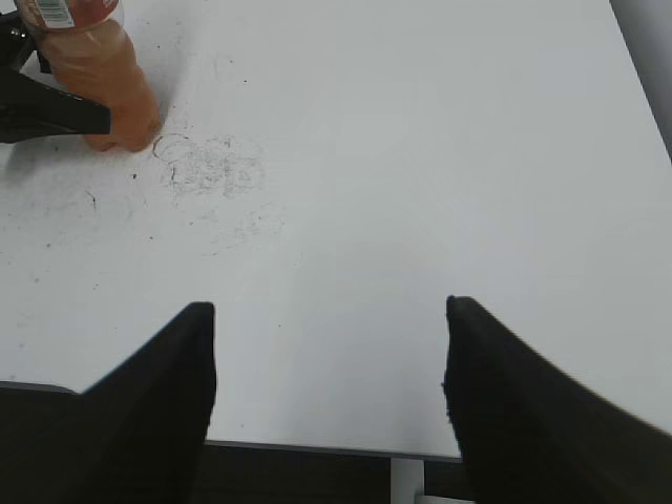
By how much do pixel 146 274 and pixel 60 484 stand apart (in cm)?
30.2

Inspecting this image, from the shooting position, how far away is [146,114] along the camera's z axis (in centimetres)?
39.0

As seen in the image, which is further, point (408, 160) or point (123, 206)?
point (408, 160)

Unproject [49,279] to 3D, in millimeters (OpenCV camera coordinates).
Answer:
(-188, 31, 339)

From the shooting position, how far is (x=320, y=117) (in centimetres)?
42.9

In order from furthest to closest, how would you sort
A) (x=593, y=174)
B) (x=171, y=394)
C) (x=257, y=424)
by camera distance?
1. (x=593, y=174)
2. (x=257, y=424)
3. (x=171, y=394)

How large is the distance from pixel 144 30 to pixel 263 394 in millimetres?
354

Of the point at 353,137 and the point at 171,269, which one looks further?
the point at 353,137

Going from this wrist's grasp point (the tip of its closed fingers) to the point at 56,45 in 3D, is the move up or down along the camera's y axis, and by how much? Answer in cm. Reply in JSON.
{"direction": "up", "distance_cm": 13.7}

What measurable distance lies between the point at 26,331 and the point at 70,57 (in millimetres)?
171

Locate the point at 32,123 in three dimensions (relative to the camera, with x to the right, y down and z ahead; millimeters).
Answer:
(-196, -70, 333)

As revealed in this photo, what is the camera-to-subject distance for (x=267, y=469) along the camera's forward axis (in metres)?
0.290

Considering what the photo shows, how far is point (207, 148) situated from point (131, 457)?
35.5 centimetres

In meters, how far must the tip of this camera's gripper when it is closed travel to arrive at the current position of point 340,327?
0.213

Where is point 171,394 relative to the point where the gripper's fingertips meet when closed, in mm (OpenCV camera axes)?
(-28, 3, -31)

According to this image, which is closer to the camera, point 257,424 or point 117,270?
point 257,424

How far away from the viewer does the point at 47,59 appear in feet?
1.059

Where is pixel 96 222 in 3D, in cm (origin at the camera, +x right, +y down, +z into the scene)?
(-17.0, -0.8, 36.4)

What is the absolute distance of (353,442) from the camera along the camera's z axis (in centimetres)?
29.4

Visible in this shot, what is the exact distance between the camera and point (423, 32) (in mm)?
492

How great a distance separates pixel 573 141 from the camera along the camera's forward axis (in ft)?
1.393

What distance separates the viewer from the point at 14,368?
1.006 feet

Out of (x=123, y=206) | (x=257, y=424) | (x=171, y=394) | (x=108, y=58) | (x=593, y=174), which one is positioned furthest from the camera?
(x=593, y=174)

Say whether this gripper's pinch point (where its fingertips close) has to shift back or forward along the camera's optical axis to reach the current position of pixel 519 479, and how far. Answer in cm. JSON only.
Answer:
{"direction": "back", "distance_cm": 4.1}

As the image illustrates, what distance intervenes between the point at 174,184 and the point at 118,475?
1.107ft

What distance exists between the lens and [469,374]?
0.103 meters

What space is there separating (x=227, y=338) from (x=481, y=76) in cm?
31.7
